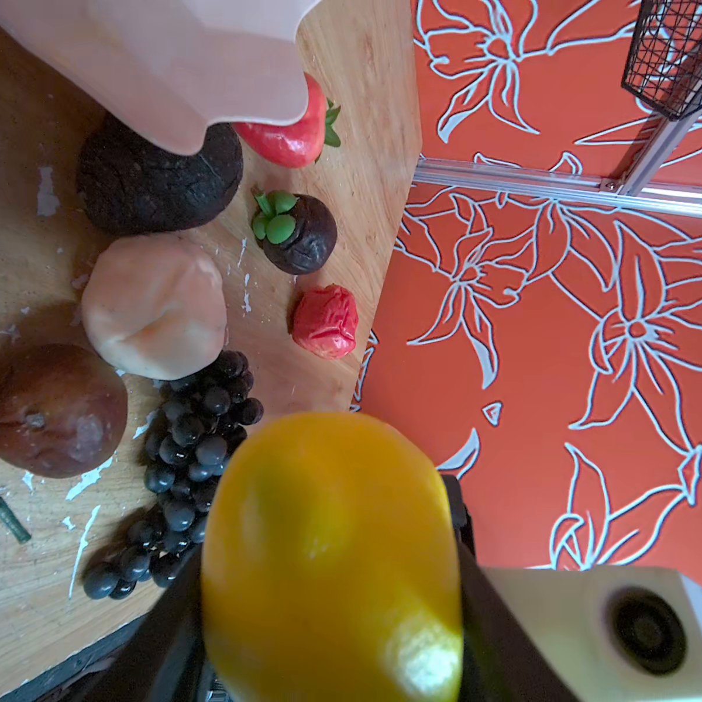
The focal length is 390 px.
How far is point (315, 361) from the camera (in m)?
0.524
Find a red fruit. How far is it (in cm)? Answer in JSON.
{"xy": [326, 317], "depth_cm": 39.4}
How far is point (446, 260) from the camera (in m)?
0.820
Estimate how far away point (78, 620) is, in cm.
23.9
